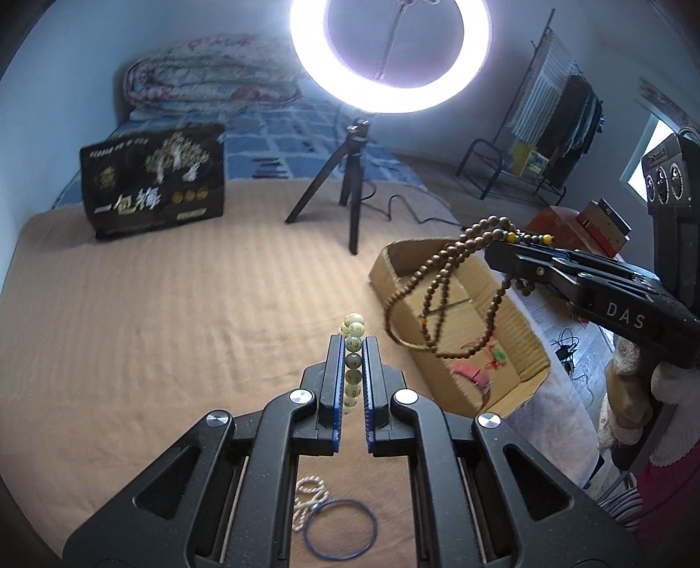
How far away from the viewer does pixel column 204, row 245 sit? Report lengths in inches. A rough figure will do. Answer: Roughly 14 inches.
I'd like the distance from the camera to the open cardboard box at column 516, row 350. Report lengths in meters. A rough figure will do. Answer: Roughly 0.34 meters.
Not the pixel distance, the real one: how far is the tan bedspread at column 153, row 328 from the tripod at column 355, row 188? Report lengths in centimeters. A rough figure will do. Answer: Roughly 33 centimeters.
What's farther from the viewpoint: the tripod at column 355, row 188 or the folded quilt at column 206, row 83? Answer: The folded quilt.
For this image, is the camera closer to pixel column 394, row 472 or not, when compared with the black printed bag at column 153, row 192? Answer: Yep.
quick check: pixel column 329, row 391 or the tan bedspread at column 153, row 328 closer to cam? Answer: Pixel column 329, row 391.
